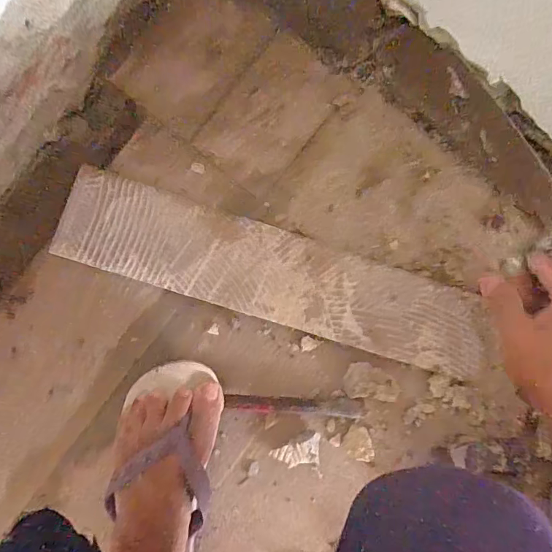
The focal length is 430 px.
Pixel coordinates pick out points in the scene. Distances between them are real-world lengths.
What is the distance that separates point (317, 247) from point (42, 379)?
320 mm

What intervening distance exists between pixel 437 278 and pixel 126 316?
340mm

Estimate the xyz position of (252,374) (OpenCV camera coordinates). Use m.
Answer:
(-0.025, 0.106, 0.465)

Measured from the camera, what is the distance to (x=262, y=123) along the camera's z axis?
1.522 ft

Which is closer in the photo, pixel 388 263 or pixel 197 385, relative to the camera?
pixel 197 385

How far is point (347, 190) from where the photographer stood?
472 millimetres

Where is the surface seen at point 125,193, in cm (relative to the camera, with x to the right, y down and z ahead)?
(-15.5, -8.5, 44.7)

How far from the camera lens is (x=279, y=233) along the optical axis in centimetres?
45.9

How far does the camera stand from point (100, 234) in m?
0.436

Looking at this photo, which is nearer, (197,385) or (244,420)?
(197,385)

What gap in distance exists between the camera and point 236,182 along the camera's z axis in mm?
458

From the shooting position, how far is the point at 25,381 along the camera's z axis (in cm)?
45.1

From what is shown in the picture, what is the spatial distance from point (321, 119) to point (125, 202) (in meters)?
0.225

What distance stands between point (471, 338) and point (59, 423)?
44.8 cm

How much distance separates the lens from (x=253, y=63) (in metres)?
0.457

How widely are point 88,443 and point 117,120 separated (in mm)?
340

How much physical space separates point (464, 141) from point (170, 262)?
1.132 ft

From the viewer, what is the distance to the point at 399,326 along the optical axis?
0.458 metres

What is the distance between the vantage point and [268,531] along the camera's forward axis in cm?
47.1

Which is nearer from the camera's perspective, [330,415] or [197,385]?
[197,385]

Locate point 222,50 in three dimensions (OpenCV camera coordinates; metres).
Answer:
(-0.056, -0.236, 0.453)
